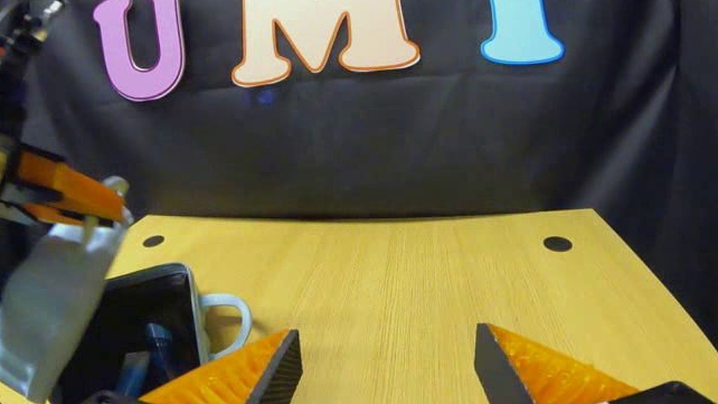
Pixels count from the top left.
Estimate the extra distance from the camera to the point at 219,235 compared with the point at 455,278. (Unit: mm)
214
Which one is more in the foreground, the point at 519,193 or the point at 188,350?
point at 188,350
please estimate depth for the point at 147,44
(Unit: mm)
611
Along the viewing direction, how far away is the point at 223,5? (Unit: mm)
574
